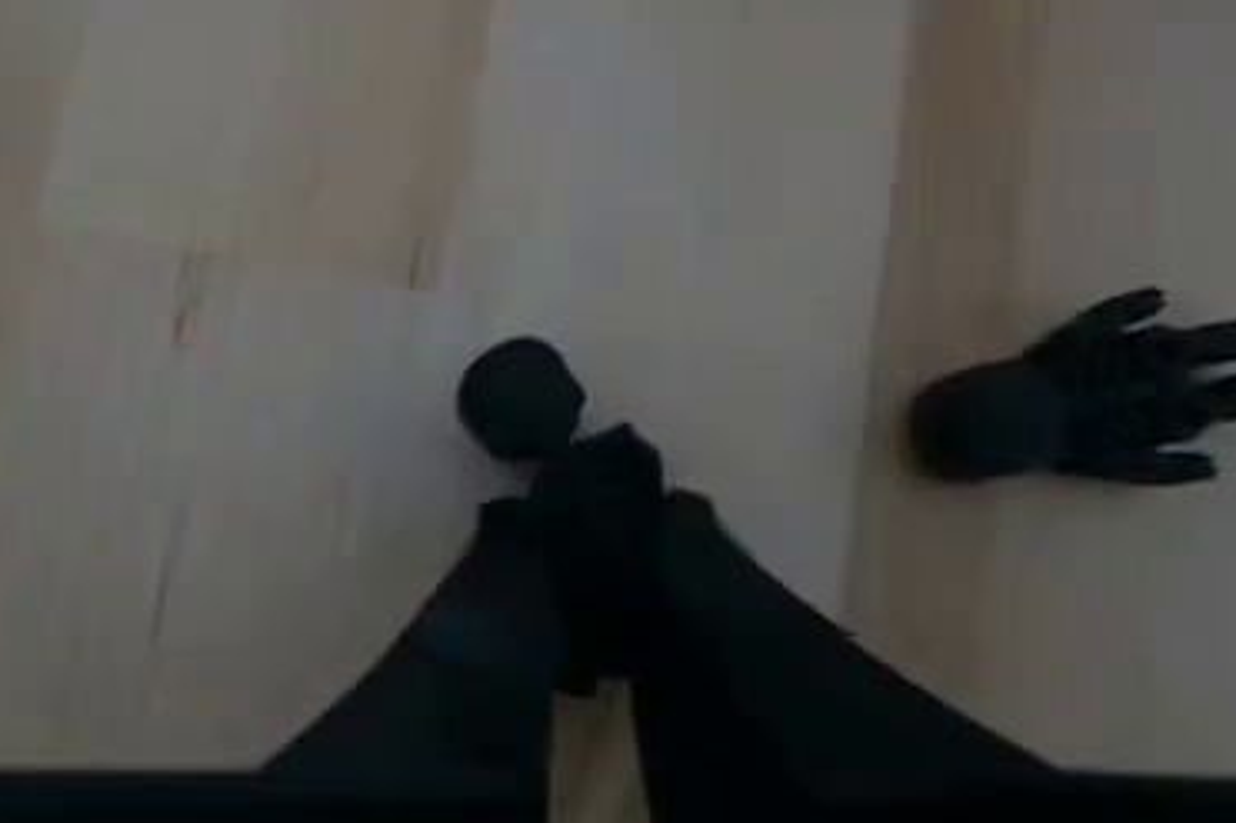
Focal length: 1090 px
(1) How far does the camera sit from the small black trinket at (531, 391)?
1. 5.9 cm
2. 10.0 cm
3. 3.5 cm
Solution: 2.
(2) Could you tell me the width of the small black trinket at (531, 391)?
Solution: 1.2 cm
